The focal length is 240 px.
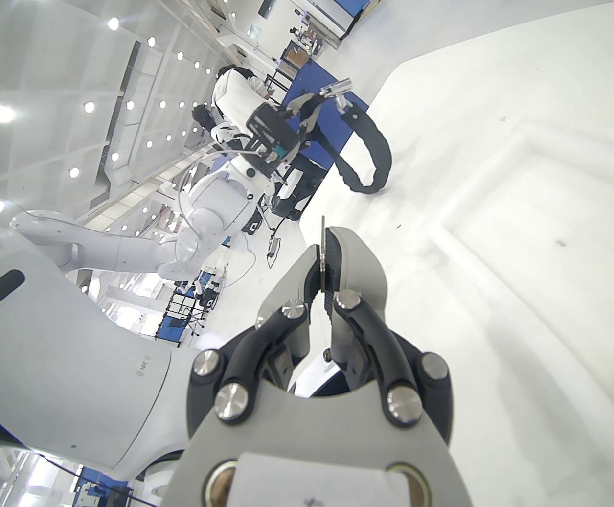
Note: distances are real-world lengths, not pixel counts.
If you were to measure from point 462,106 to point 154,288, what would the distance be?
6.300 metres

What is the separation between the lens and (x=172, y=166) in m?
6.242

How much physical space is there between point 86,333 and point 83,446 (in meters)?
0.170

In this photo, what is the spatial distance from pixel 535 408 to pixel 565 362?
0.044m

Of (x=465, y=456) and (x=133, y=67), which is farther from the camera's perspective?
(x=133, y=67)

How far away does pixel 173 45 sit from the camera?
15.633ft

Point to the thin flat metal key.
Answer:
(323,241)

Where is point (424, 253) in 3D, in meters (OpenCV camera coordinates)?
(0.171, 0.000, 0.326)

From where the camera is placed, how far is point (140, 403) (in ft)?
1.247

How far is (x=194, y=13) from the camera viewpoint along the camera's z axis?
460.6 cm

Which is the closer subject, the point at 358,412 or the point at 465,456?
the point at 358,412

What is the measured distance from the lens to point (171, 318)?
4575mm

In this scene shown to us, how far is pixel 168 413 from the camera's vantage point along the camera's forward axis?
38.9 cm

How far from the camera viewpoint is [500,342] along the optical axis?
0.211 m

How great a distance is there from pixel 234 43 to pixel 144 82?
2.757 metres

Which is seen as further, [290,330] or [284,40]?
[284,40]

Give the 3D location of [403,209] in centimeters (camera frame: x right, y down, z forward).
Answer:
(17.4, -7.6, 39.8)

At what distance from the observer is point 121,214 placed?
17.118 feet
